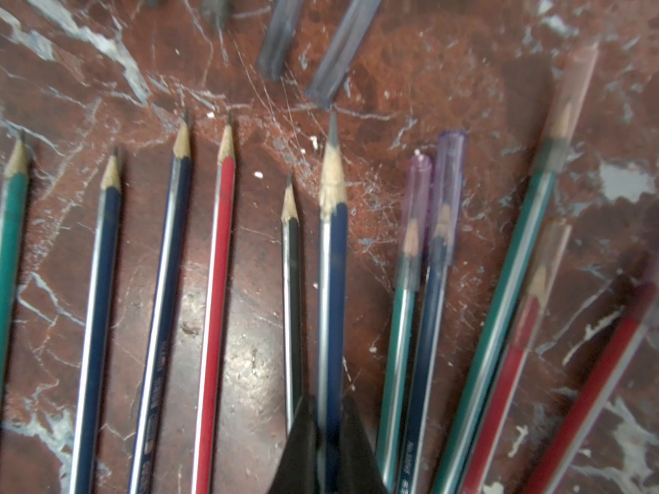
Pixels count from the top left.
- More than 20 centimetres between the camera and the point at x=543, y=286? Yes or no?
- no
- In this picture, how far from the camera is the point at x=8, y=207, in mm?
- around 111 millimetres
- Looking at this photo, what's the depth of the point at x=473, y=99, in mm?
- around 110 millimetres
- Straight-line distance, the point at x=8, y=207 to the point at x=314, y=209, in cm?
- around 12.4 centimetres
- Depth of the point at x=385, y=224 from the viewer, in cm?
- around 11.1 centimetres
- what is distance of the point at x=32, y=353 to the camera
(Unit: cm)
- around 11.6 centimetres
